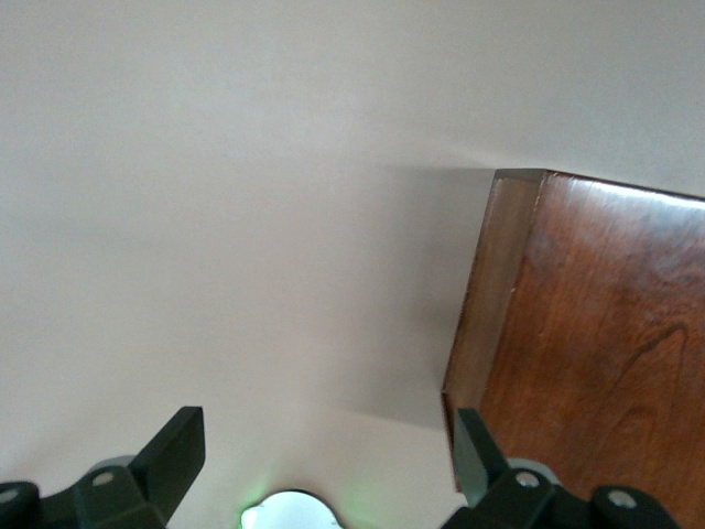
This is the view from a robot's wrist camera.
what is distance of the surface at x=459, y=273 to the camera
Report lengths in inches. Roughly 24.2in from the viewpoint.
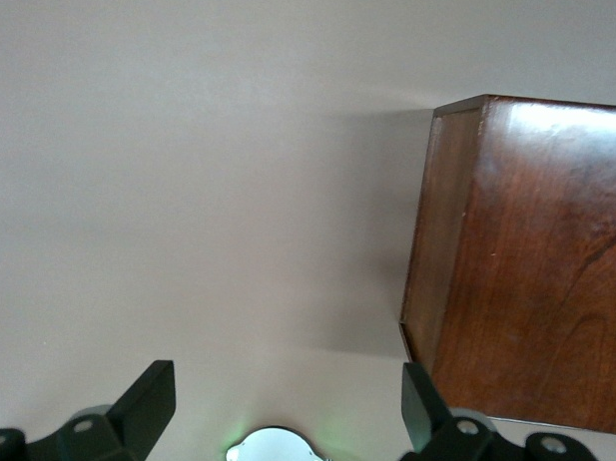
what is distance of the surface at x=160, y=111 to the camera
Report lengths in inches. Roughly 23.1in from the viewpoint.
